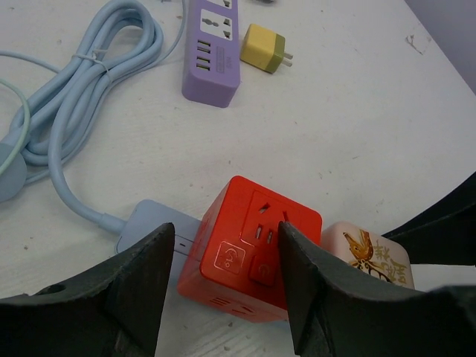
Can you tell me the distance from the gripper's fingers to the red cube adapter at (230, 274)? Distance from the claw tips to the red cube adapter at (230, 274) is estimated at 0.9 inches.
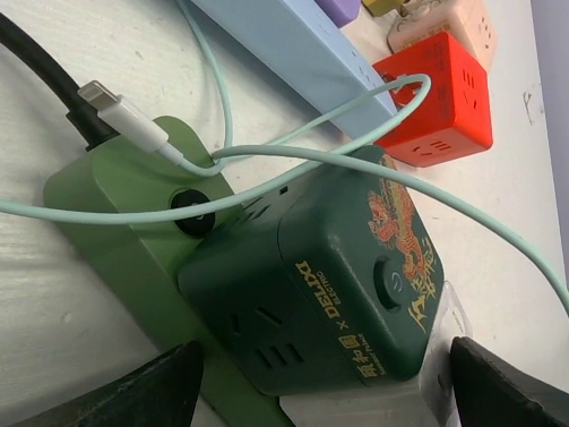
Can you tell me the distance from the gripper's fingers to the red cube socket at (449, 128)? Distance from the claw tips to the red cube socket at (449, 128) is estimated at 6.6 inches.
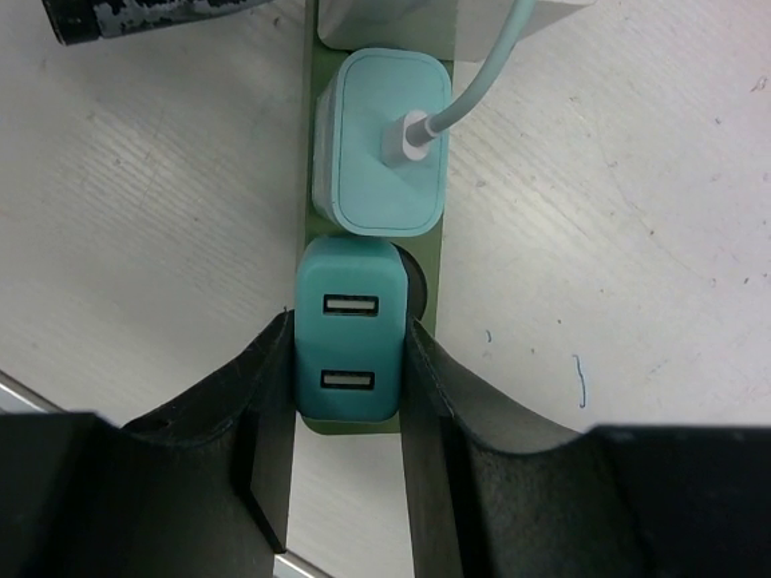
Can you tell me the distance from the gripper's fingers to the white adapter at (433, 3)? Distance from the claw tips to the white adapter at (433, 3) is estimated at 3.4 inches.
